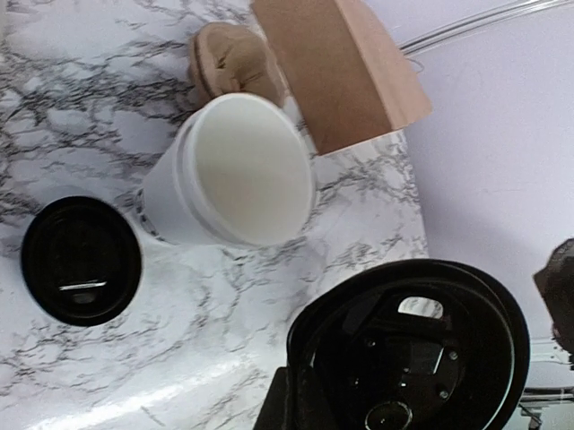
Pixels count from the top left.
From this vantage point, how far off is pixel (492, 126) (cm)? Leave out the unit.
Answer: 63.1
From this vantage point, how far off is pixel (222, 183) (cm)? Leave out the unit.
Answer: 14.6
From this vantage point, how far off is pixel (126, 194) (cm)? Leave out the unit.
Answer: 22.2
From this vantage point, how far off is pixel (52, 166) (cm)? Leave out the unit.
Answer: 17.7
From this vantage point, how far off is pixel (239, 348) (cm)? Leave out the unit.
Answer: 27.7
